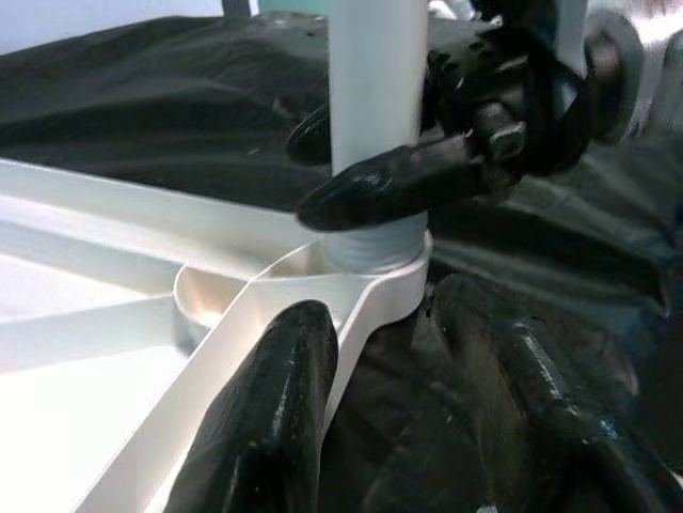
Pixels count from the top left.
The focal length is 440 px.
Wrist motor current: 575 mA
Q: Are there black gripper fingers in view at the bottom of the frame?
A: Yes, two of them.
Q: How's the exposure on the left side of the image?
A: It's overexposed, with the white surfaces at lower left washed out.
Q: Kindly provide the distance between the surface at column 195, row 327 and the leg at column 380, row 84. Give it in mm. Leave out the unit.
A: 127
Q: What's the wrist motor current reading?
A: 575 mA
Q: What's the range from the camera to the leg at column 380, row 84, in mm? Leave out the unit.
A: 151
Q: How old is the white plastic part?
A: Can't tell from a photo.
Q: How much distance separates the camera from the surface at column 24, row 56, in mm? Leave out the unit.
A: 500
